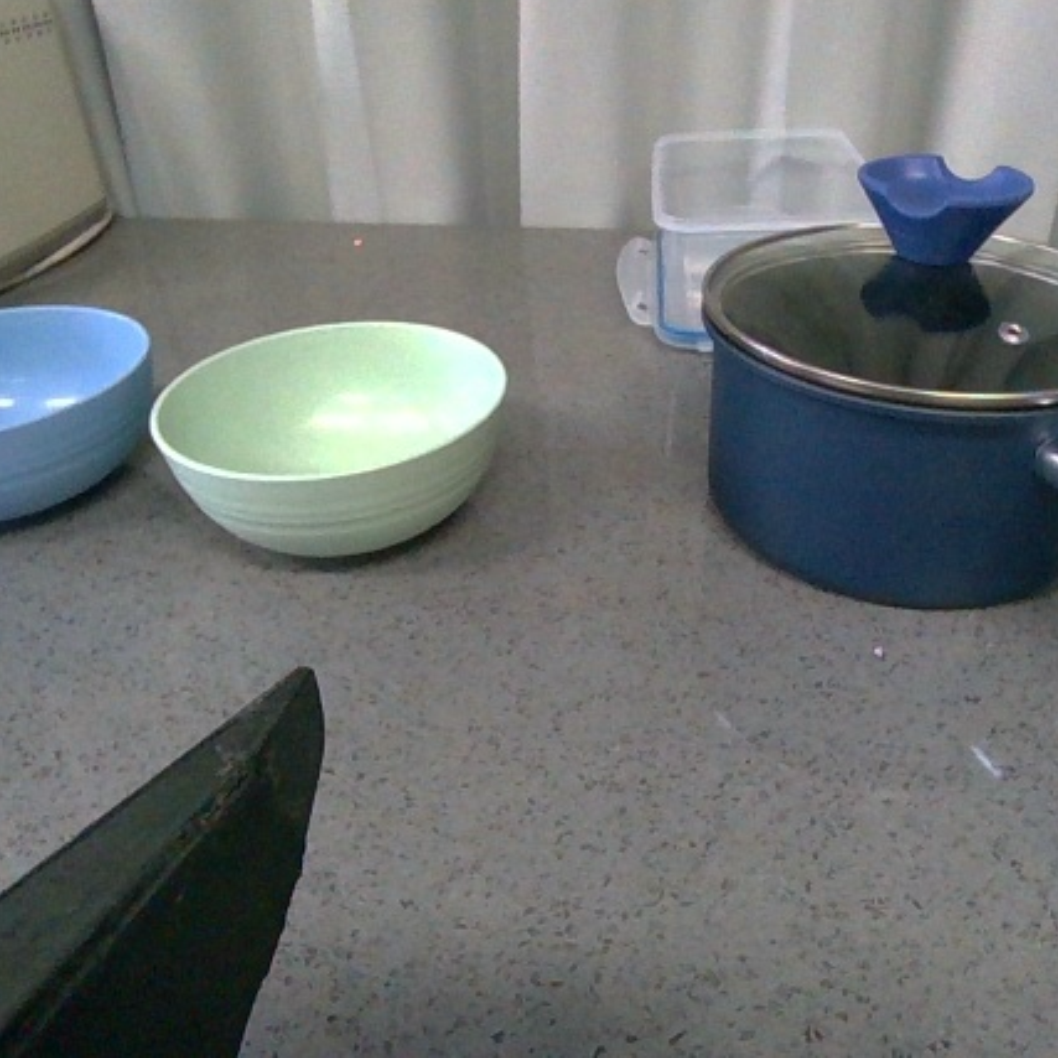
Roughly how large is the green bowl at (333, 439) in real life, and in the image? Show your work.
Physical size ≈ 12.2 cm
Edges: (154, 439), (494, 439)
Apparent size = 494 - 154 = 340 px
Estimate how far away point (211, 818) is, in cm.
7.7
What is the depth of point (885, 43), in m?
0.66
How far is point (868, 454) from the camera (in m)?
0.32
